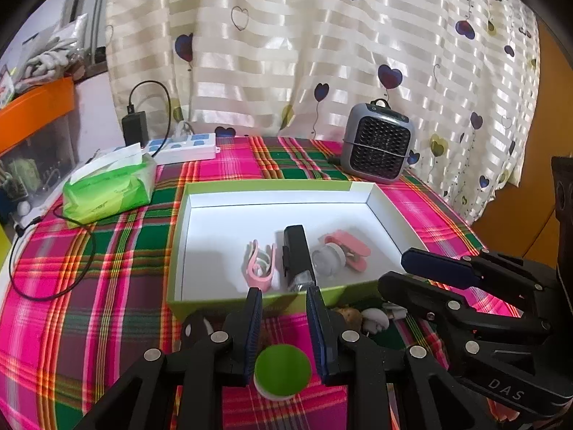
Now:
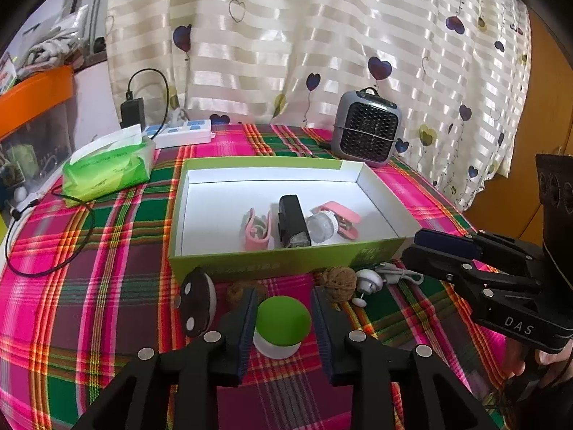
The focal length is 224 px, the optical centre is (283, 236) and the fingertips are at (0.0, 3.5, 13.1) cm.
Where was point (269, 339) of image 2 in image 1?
[269, 389]
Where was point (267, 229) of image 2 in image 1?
[271, 262]
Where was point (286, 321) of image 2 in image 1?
[286, 368]
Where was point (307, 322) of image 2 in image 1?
[308, 371]
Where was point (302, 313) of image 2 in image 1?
[303, 361]
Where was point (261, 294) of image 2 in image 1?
[263, 337]
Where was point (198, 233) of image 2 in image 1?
[199, 266]
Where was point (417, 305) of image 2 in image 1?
[424, 341]
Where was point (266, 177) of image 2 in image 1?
[272, 200]
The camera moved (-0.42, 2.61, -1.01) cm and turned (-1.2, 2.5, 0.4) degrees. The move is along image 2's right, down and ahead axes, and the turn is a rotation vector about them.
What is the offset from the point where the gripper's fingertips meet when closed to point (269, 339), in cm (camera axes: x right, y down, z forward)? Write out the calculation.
Match in image 1: (269, 389)
Lens distortion: too large to triangulate
Estimated depth ~ 11.5 cm
Right of the camera ~ -0.8 cm
Down from the camera ~ 5.7 cm
From the fingertips = (right, down, depth) - fingertips = (-0.8, 5.7, 11.5) - (0.0, 3.5, 13.1) = (-0.8, 2.2, -1.6) cm
Would the fingertips close on that exact spot? maybe
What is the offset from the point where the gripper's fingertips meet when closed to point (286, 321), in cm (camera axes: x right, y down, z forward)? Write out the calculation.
Match in image 1: (286, 368)
Lens distortion: too large to triangulate
Estimated depth ~ 12.4 cm
Right of the camera ~ 0.2 cm
Down from the camera ~ 5.0 cm
From the fingertips = (right, down, depth) - fingertips = (0.2, 5.0, 12.4) - (0.0, 3.5, 13.1) = (0.2, 1.5, -0.7) cm
Would the fingertips close on that exact spot? maybe
